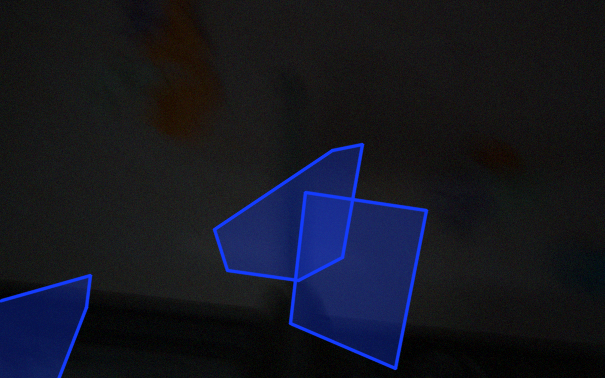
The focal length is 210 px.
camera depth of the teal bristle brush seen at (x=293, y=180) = 76 millimeters
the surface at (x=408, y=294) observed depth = 244 millimeters
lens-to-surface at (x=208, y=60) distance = 244 millimeters
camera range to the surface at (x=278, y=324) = 72 millimeters
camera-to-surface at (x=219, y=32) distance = 241 millimeters
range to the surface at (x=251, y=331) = 257 millimeters
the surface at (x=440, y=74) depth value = 229 millimeters
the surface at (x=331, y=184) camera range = 242 millimeters
